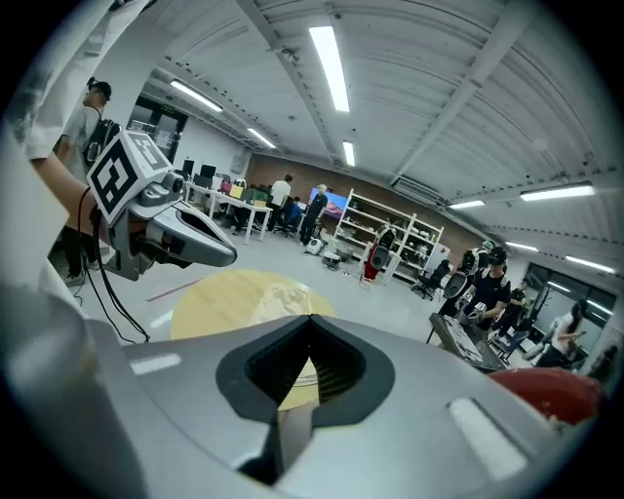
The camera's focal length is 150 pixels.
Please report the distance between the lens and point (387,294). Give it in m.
2.80

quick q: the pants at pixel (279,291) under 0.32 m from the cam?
no

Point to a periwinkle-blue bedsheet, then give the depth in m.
can't see any periwinkle-blue bedsheet

